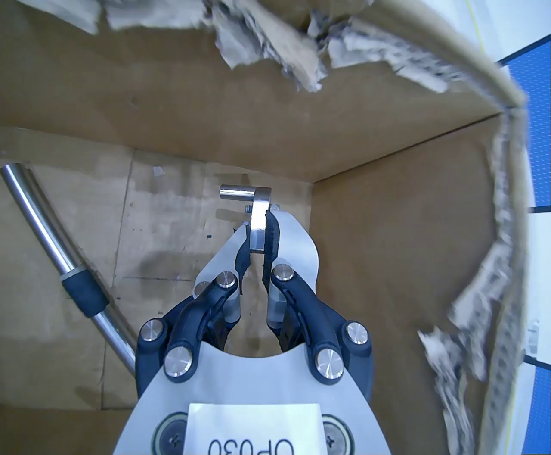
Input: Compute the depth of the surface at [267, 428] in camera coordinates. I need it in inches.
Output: 1.8 in
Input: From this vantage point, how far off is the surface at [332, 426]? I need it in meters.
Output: 0.048 m
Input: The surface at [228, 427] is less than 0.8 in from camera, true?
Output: No
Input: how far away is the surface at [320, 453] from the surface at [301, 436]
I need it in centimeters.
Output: 0.6 cm
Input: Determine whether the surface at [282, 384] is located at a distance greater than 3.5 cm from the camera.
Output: Yes
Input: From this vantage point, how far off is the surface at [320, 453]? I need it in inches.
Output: 1.7 in
